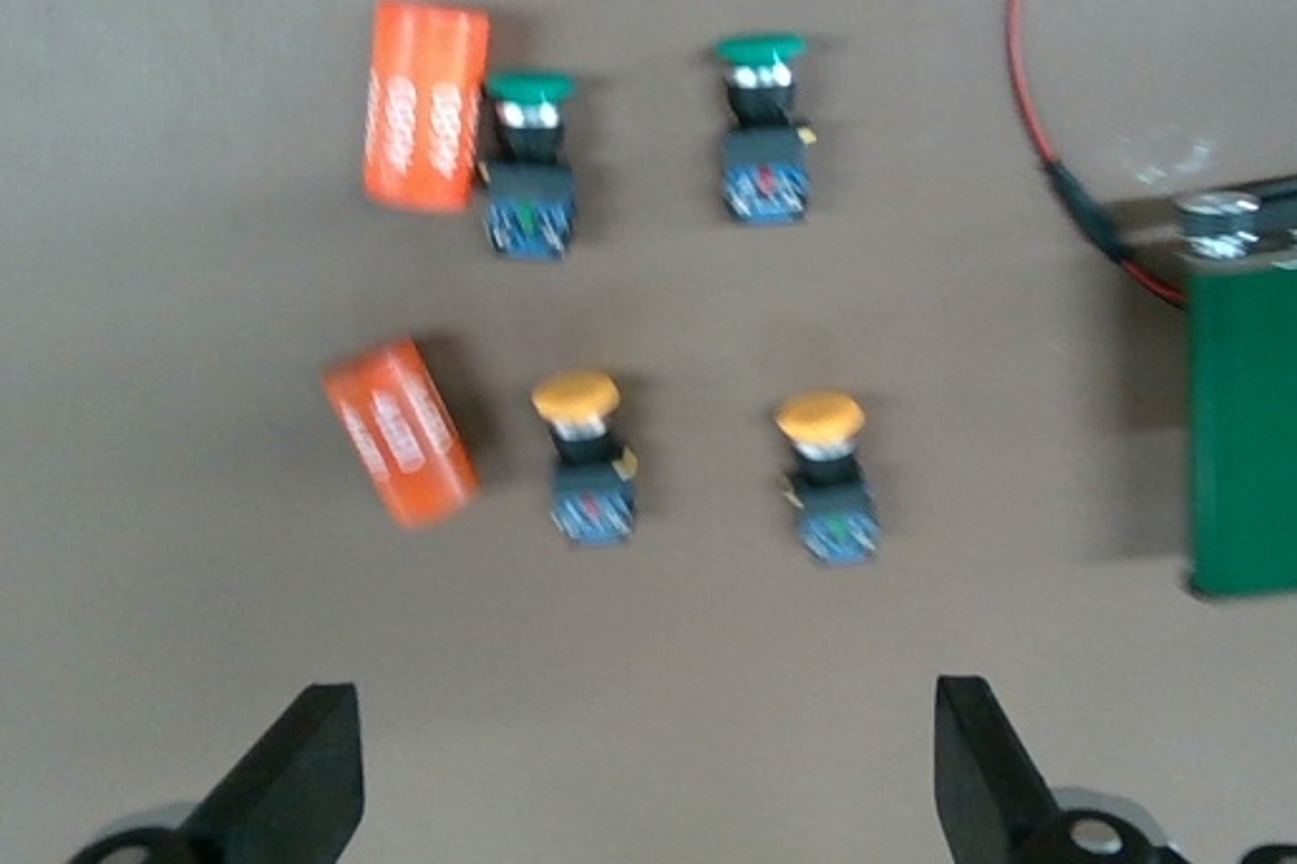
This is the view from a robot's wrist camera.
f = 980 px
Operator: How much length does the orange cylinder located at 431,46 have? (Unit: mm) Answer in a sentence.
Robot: Physically, the orange cylinder located at 431,46 is about 83 millimeters in length.
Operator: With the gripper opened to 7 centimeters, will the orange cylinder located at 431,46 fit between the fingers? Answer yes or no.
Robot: Yes
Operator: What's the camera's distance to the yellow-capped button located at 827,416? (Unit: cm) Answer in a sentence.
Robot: Along the camera's viewing axis, the yellow-capped button located at 827,416 is 45.3 centimeters out.
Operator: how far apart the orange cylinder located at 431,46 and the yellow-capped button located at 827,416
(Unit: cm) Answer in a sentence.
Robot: Measured point to point, the orange cylinder located at 431,46 and the yellow-capped button located at 827,416 are 23.5 centimeters apart.
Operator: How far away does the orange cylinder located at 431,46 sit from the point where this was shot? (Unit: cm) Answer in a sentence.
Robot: In this image, the depth of the orange cylinder located at 431,46 is roughly 39.6 centimeters.
